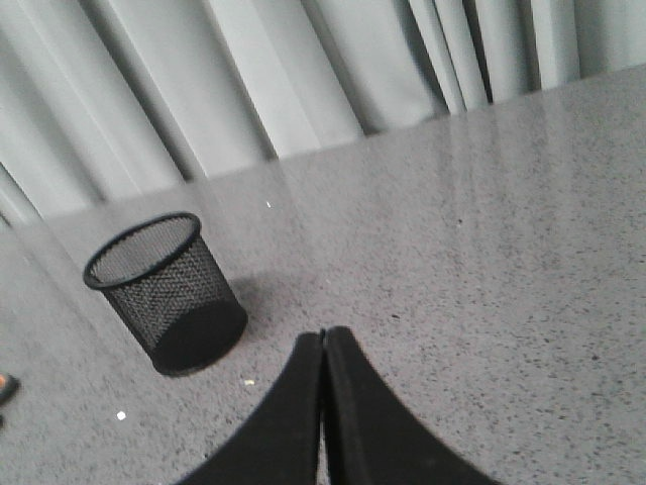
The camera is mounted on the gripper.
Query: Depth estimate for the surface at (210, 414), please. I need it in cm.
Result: It's about 33.3cm away.
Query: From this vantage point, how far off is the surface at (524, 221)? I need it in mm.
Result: It's roughly 394mm from the lens.
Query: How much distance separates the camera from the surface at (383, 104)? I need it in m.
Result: 0.676m or so.
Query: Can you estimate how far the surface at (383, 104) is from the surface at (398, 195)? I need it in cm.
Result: ~22.4cm
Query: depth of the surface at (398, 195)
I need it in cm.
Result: Its depth is about 49.9cm.
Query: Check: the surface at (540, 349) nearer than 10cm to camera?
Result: No
